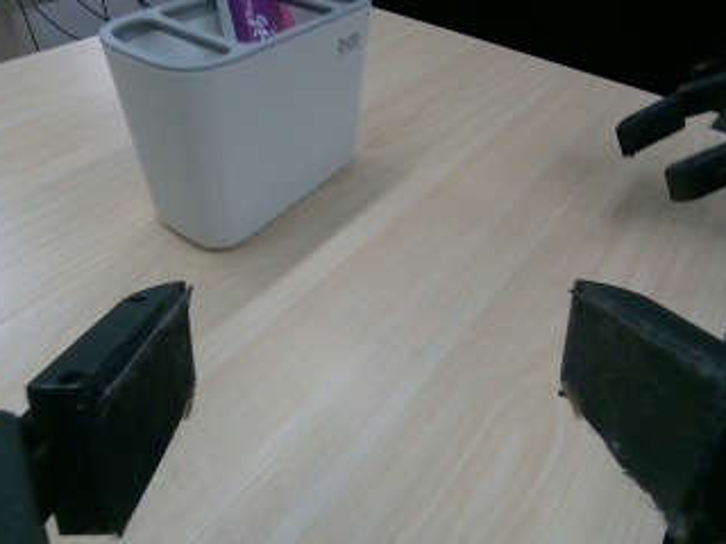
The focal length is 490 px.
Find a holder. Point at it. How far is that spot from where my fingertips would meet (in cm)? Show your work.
Where the fingertips would meet: pixel (382, 304), depth ≈ 11.4 cm
Holder: pixel (239, 114), depth ≈ 23.7 cm
Forward = object depth - fingertip depth = 23.7 - 11.4 = 12.3 cm
Right of the fingertips ≈ -5.8 cm
Down from the fingertips ≈ -8.4 cm
Total distance = √(forward² + right² + down²) = √(12.3² + (-5.8)² + (-8.4)²) = 16.0 cm
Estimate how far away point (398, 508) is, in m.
0.19
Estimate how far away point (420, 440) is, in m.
0.21
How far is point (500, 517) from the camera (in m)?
0.19
